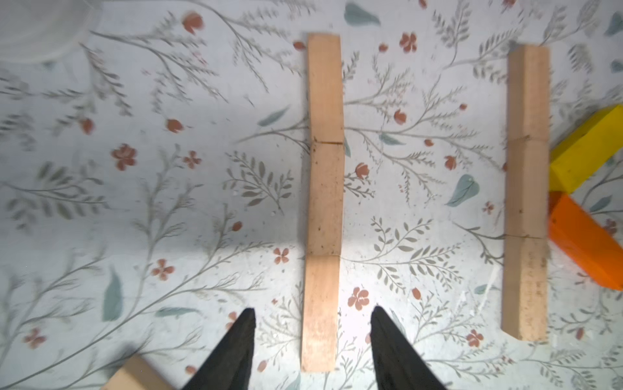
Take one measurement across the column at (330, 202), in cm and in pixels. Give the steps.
True size ≈ 2.5 cm
Opposite edges: (308, 202), (343, 203)
Apparent size = √((343 - 308)² + (203 - 202)²) = 35 px
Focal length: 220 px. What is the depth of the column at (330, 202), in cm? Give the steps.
Depth = focal length · true size / apparent size = 220 · 2.5 / 35 = 15.7 cm
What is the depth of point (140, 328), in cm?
14.9
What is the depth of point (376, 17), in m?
0.179
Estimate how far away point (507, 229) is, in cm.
18.1
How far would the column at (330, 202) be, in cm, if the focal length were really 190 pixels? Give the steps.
Depth = focal length · true size / apparent size = 190 · 2.5 / 35 = 13.6 cm
